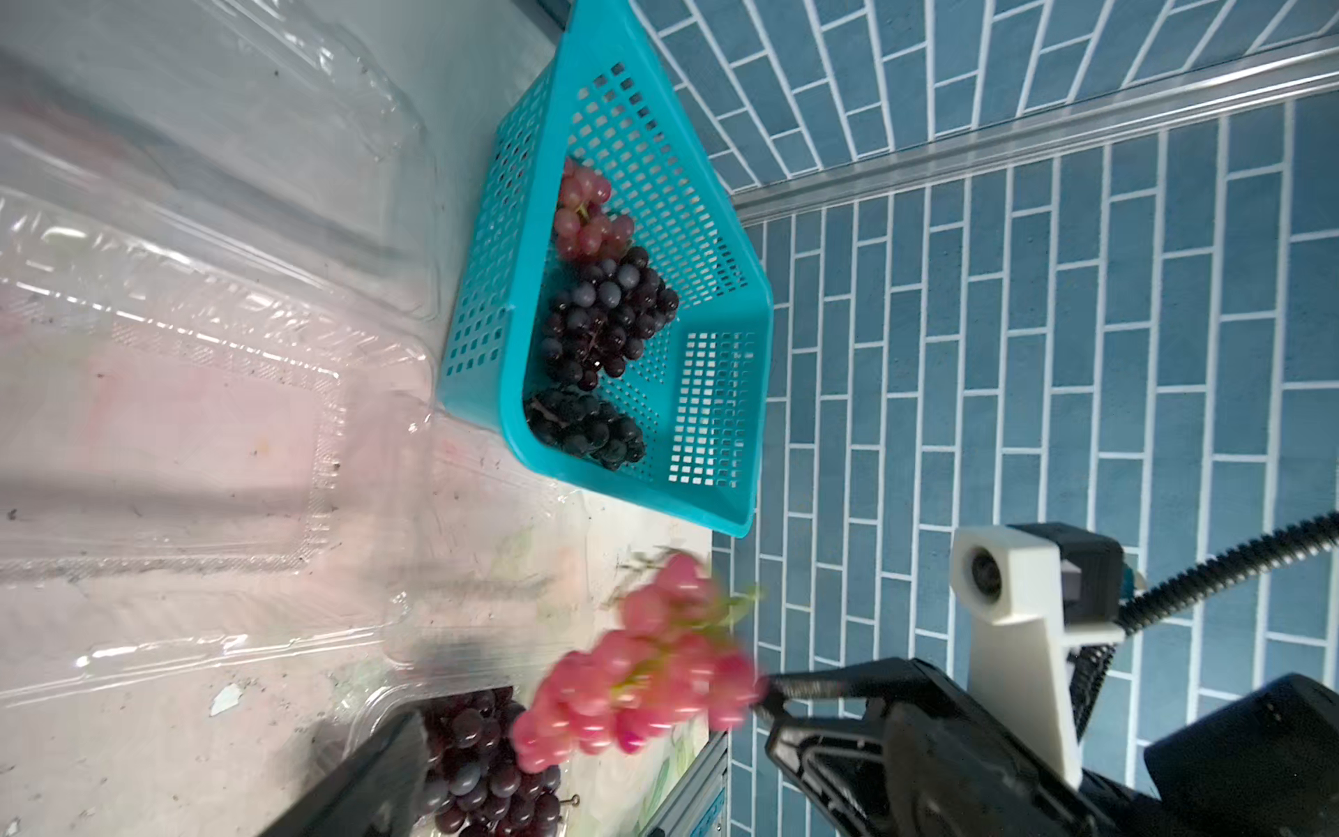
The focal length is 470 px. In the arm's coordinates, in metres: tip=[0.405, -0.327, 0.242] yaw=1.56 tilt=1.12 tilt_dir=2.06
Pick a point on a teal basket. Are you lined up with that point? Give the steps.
Teal basket: at (597, 111)
Spot straight below the gripper: (210, 568)
Gap right in the picture ≈ 0.181 m
Gap up in the picture ≈ 0.261 m
Picture right, in the arm's axes = (cos(yaw), sin(yaw)) = (cos(1.56), sin(1.56)) = (0.011, 1.000)
Picture up, in the arm's axes = (-sin(yaw), cos(yaw)) = (-1.000, 0.011)
Move = gap right × picture right + gap up × picture up = 0.181 × (0.011, 1.000) + 0.261 × (-1.000, 0.011) = (-0.259, 0.184) m
Target = tip + move = (0.405, -0.327) + (-0.259, 0.184) = (0.146, -0.143) m
Length of the move = √((-0.259)² + 0.184²) = 0.318 m
Lined up (within 0.02 m)? 0.318 ≥ 0.02, so no
